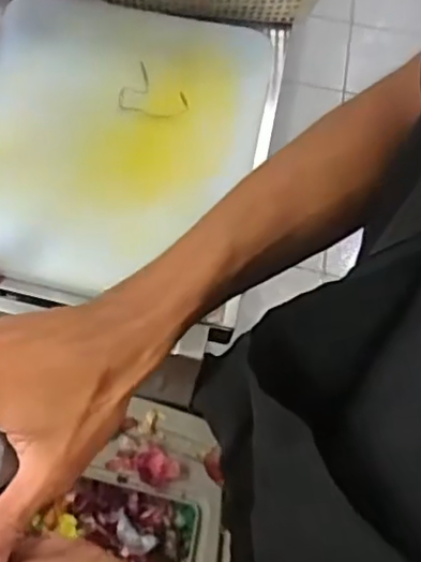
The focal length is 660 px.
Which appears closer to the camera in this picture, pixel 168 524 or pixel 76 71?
pixel 76 71

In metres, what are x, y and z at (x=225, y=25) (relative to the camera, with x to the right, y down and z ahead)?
(0.020, -0.320, 0.807)

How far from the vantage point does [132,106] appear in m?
0.73

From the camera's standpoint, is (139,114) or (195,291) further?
(139,114)

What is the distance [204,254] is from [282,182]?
72mm

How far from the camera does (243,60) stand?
79.2 cm

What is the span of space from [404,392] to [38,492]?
17.6cm

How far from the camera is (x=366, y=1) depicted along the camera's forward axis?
190.9 centimetres

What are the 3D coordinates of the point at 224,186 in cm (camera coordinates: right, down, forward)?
(1.5, -10.2, 70.9)

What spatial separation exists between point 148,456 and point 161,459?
18 mm

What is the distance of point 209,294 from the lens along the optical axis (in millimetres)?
385

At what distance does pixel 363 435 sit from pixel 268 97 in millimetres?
518

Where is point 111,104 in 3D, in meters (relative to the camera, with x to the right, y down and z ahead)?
(-0.111, -0.199, 0.728)

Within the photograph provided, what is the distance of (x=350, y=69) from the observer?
1.97m

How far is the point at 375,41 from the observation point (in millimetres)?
1979

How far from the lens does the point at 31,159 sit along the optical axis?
2.161ft

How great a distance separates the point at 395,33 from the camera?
1.99 meters

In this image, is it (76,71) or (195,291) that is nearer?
(195,291)

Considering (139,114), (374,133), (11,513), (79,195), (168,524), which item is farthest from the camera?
(168,524)

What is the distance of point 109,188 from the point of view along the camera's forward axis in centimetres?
67.2

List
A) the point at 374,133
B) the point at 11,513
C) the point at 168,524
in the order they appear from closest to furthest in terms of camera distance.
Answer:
the point at 11,513 < the point at 374,133 < the point at 168,524

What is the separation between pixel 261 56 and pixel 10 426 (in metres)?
0.60

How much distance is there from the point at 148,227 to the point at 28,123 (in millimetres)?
171
